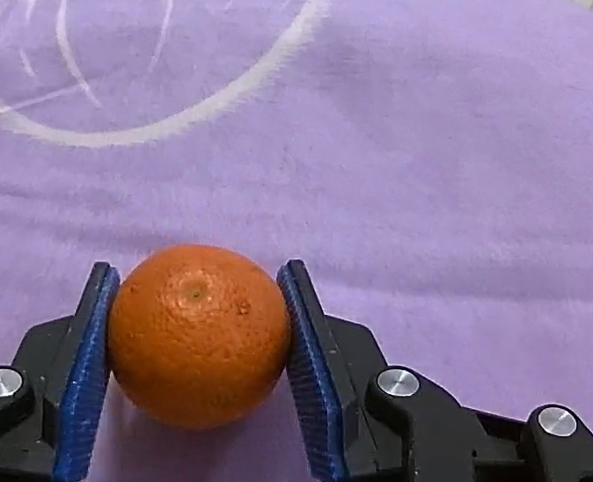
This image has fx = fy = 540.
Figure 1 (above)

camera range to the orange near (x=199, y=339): 10 centimeters.
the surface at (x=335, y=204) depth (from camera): 15 centimeters.
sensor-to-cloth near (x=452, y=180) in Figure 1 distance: 15 centimeters.
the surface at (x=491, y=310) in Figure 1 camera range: 13 centimeters.
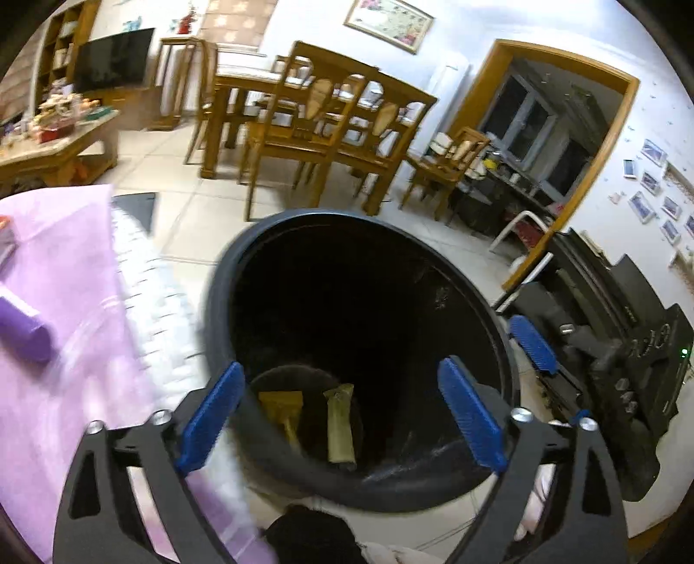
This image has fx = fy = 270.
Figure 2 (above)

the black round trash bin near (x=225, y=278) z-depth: 17 centimeters.
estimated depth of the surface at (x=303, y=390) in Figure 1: 10 centimeters.
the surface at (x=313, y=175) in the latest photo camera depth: 206 centimeters.
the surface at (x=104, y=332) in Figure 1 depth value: 10 centimeters.
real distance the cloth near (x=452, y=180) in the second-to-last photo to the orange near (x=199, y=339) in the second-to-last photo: 9 centimeters.
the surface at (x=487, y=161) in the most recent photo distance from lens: 256 centimeters.
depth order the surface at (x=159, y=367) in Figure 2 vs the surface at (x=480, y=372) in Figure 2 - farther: The surface at (x=480, y=372) in Figure 2.
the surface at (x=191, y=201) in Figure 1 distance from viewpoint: 15 centimeters.
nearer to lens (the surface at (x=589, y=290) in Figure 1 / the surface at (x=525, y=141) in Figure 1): The surface at (x=589, y=290) in Figure 1.
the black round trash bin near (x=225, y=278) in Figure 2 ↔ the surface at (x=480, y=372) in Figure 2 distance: 25 centimeters.
